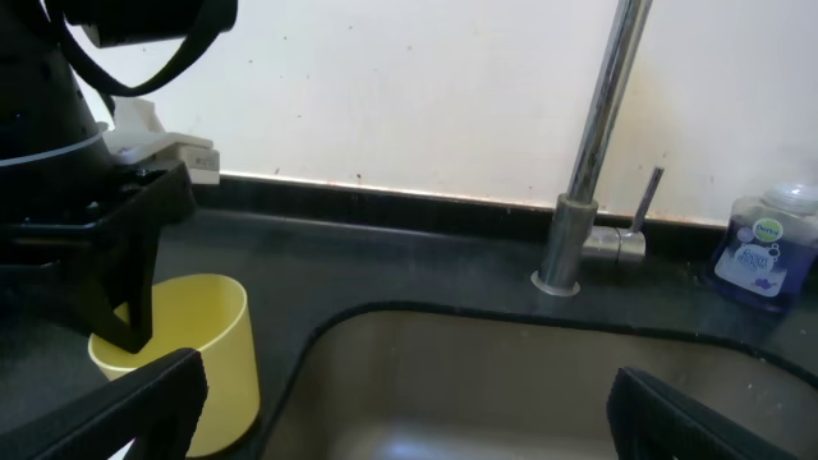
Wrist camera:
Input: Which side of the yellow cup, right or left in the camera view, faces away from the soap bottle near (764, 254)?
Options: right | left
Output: left
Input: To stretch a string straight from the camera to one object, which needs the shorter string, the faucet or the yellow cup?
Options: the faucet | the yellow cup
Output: the yellow cup
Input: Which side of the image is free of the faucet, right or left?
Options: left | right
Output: left
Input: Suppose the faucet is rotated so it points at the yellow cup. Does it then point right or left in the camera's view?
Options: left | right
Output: left
